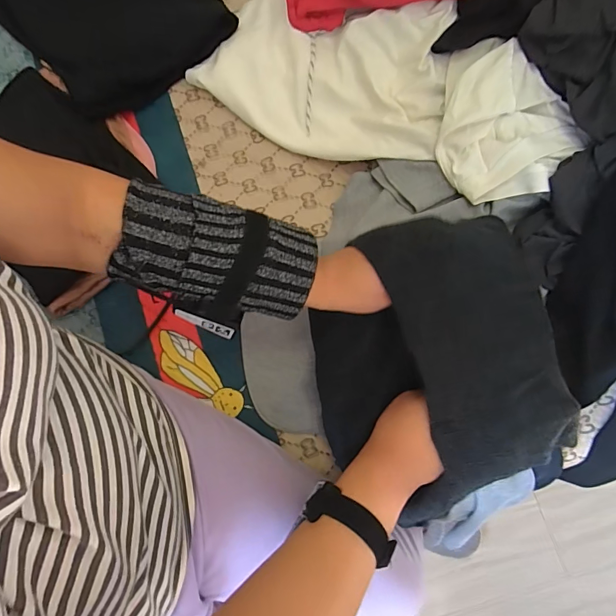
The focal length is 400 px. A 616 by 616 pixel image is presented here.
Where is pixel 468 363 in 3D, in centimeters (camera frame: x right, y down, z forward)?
(13.7, 4.8, 34.6)

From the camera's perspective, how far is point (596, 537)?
0.87m

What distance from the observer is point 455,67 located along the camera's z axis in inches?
19.67

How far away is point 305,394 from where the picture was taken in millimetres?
513

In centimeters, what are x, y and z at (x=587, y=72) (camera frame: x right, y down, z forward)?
(30.9, -26.1, 44.7)

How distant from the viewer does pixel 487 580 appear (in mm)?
857

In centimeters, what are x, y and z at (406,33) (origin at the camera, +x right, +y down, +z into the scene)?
(13.0, -36.0, 53.3)

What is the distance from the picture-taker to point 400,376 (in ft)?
1.36

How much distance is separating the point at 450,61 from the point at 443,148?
113 mm

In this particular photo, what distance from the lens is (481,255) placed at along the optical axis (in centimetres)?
35.4

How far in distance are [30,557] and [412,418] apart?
11.48 inches

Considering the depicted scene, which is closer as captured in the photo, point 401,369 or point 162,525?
point 162,525

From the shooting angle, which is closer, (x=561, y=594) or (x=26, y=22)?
(x=26, y=22)

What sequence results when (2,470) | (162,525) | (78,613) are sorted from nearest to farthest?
(2,470) < (78,613) < (162,525)

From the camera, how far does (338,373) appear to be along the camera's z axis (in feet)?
1.41

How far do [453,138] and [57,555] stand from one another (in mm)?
538

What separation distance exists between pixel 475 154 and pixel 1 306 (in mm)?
484

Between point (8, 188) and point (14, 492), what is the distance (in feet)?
0.60

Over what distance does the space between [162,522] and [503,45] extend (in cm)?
60.6

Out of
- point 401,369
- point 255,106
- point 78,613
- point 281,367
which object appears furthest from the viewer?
point 255,106

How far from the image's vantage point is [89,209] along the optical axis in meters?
0.30

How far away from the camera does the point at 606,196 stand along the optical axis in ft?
1.46

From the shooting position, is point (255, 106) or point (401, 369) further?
point (255, 106)
